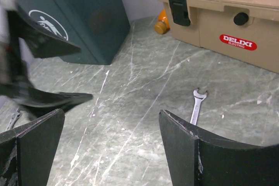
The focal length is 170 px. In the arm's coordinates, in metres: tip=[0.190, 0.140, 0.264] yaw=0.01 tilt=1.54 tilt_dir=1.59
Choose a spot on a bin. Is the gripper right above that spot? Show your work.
Bin: pixel (82, 27)
Going straight down, the gripper lands at: (169, 175)
Gap right in the image ≈ -0.136 m
Gap up in the image ≈ 0.352 m
Image right, in the arm's axes = (cos(yaw), sin(yaw)) = (cos(0.01), sin(0.01)) = (1.000, 0.010)
Image up, in the arm's axes = (-sin(yaw), cos(yaw)) = (-0.010, 1.000)
Move = gap right · image right + gap up · image up = -0.136 · (1.000, 0.010) + 0.352 · (-0.010, 1.000) = (-0.140, 0.351) m
New position = tip + move = (0.190, 0.140) + (-0.140, 0.351) = (0.050, 0.491) m
Length of the move = √((-0.140)² + 0.351²) = 0.378 m
Lined up (within 0.02 m)? 0.378 ≥ 0.02, so no
